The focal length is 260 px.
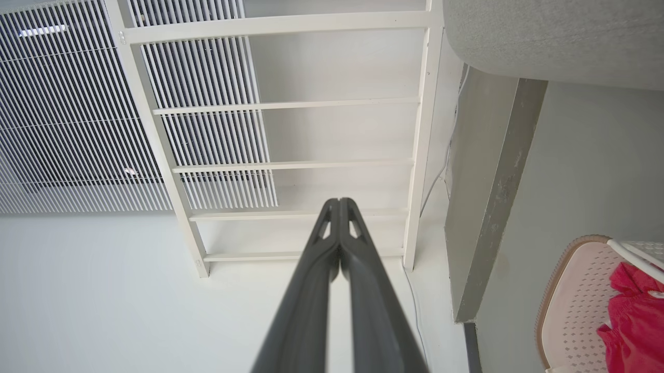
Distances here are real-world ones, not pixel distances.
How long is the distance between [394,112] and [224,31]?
55.2 centimetres

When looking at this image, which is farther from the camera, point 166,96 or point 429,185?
point 429,185

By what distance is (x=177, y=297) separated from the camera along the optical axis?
95.3 cm

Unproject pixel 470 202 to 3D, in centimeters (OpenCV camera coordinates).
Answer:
(44.2, 5.3, 79.1)

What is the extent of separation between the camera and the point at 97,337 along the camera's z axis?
90.6cm

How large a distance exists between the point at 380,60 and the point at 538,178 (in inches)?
21.10

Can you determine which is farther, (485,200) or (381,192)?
(381,192)

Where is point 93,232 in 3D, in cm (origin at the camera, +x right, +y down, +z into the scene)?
(-96.1, 19.2, 101.6)

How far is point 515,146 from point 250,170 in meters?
0.795

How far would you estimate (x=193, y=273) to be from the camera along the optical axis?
980 millimetres

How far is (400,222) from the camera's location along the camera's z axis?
1.058 metres

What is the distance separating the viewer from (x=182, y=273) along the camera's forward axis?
3.209 ft

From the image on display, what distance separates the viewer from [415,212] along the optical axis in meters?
0.911

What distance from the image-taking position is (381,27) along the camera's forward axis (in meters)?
0.614

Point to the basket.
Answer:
(565, 311)

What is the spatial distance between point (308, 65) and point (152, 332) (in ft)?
3.585

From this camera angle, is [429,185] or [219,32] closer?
[219,32]

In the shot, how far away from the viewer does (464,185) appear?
2.562ft
